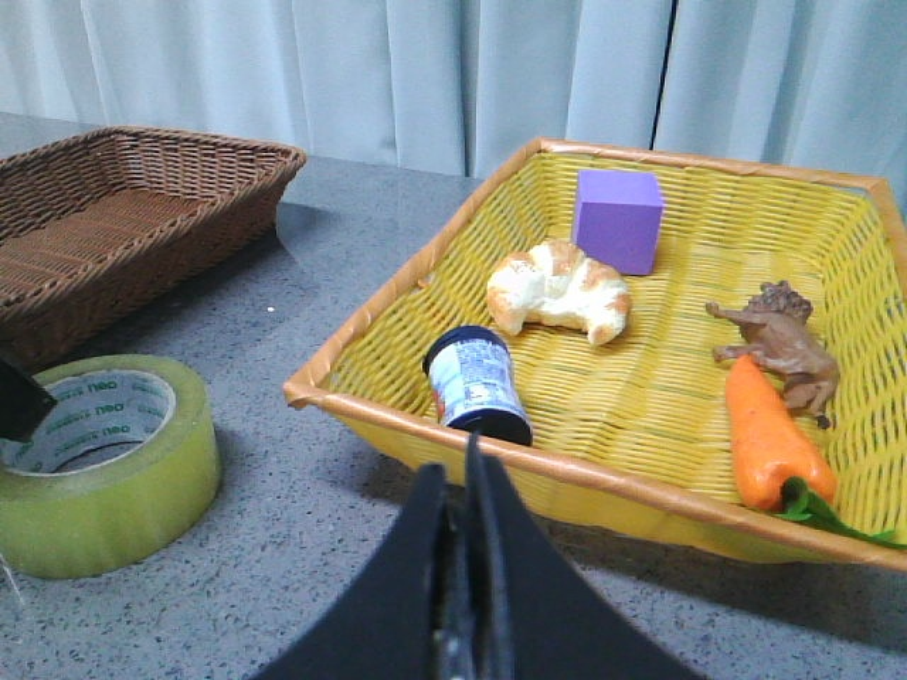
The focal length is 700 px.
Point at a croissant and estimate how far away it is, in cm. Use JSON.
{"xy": [549, 284], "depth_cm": 46.7}
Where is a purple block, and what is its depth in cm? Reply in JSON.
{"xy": [618, 201], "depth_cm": 51.0}
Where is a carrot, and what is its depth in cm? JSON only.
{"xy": [773, 452], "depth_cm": 32.0}
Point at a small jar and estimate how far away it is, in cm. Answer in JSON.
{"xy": [468, 364], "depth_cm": 36.2}
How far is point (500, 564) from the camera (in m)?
0.081
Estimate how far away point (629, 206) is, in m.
0.508
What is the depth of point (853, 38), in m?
0.603
